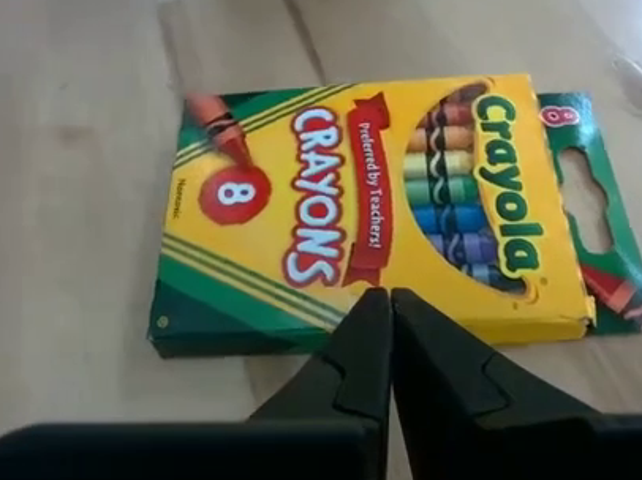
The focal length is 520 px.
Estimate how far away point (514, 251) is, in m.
0.116
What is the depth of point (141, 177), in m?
0.150
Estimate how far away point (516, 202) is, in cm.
12.1
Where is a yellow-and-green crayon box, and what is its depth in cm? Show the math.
Position in the image: (356, 187)
Edge pixels: (164, 226), (562, 206)
Apparent size = sqrt((562 - 164)**2 + (226 - 206)**2) = 399 px
Physical size ~ 9.5 cm
Depth = focal length * physical size / apparent size = 520 * 9.5 / 399 = 12.4 cm
